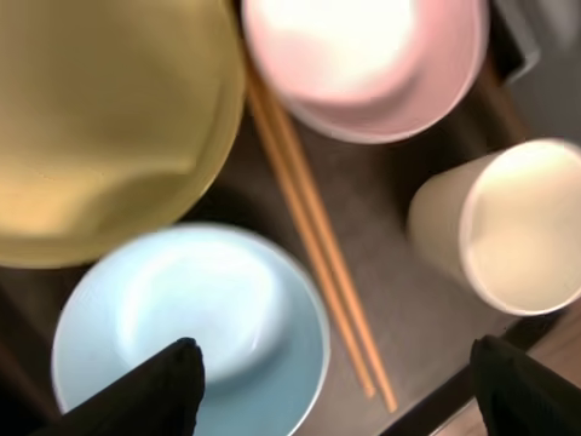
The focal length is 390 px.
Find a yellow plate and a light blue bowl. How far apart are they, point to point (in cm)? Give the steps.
Yellow plate: at (93, 84), depth ~ 20.4 cm
Light blue bowl: at (201, 282), depth ~ 21.8 cm
Difference in the image plane ~ 11.8 cm
Depth difference = 21.8 - 20.4 = 1.4 cm
Total distance = sqrt(difference in the image plane**2 + depth difference**2) = sqrt(11.8**2 + 1.4**2) = 11.9 cm
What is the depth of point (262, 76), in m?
0.218
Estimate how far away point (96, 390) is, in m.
0.181
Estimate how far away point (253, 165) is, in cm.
22.4
